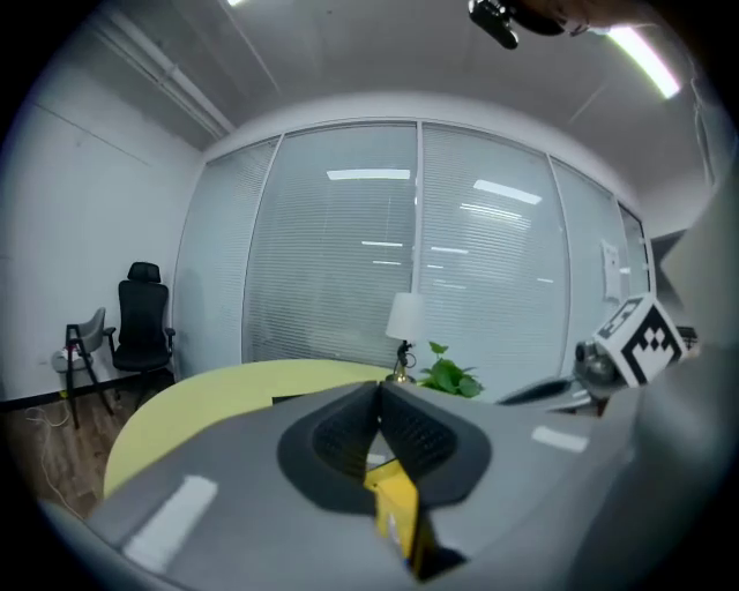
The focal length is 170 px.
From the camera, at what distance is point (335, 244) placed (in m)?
0.979

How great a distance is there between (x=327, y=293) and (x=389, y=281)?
0.358 metres

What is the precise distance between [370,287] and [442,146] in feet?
3.602

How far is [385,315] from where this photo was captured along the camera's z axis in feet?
3.036

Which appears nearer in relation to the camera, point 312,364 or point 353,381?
point 353,381

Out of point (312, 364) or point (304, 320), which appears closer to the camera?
point (312, 364)

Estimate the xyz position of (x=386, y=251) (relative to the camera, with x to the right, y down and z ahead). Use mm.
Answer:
(77, -243, 941)

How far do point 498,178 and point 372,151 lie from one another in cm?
86.2

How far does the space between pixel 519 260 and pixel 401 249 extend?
0.717 m

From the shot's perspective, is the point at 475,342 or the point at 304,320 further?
the point at 304,320

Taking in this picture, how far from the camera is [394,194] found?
0.949 meters

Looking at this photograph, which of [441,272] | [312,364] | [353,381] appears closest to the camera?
[353,381]

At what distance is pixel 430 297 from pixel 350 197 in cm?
75.6

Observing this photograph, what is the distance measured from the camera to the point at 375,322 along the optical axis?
930 mm

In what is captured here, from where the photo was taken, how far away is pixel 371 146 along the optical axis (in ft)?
3.224

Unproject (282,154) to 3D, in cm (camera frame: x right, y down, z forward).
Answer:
(-71.4, -112.1, 106.5)

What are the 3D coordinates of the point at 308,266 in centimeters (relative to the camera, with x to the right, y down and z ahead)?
(-37.7, -17.2, 99.1)

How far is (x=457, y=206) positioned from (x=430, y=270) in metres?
0.438

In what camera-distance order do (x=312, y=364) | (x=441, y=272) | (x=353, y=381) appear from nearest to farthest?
(x=353, y=381)
(x=312, y=364)
(x=441, y=272)

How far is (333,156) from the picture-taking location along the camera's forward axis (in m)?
1.011

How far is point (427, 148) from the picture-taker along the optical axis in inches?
36.77

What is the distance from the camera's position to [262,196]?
105.9 centimetres

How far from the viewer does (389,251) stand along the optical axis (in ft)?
3.080
